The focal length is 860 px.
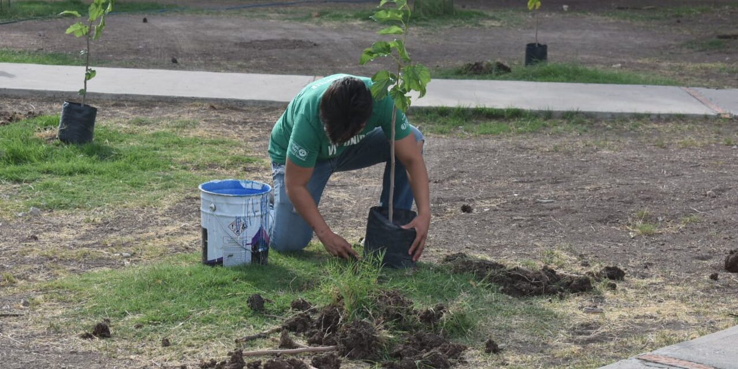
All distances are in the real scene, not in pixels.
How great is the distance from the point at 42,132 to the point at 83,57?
160 inches

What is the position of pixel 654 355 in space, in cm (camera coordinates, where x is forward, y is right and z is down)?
(337, 112, 67)

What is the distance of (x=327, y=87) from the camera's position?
14.0 feet

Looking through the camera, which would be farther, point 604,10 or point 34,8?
point 604,10

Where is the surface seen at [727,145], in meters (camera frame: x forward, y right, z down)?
(7.60, 3.17, -0.35)

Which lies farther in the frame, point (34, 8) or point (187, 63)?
point (34, 8)

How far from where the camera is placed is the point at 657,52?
1337 cm

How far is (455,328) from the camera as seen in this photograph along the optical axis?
147 inches

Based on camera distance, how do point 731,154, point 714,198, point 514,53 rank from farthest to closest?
point 514,53 → point 731,154 → point 714,198

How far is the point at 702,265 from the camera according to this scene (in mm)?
4746

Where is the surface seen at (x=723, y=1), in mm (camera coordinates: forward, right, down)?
(21359, 8803, -4541)

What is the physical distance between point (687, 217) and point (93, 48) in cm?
879

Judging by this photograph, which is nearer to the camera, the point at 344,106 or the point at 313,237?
the point at 344,106

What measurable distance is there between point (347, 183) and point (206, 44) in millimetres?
7084

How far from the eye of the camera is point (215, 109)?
843cm

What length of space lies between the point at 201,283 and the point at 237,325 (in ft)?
1.49

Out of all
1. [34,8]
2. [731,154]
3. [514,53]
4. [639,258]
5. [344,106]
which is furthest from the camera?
[34,8]

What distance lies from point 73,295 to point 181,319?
62 centimetres

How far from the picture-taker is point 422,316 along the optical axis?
374cm

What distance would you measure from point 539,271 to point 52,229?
2818 mm

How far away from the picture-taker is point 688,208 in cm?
576

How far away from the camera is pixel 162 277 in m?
4.18

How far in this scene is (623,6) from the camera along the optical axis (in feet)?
68.1
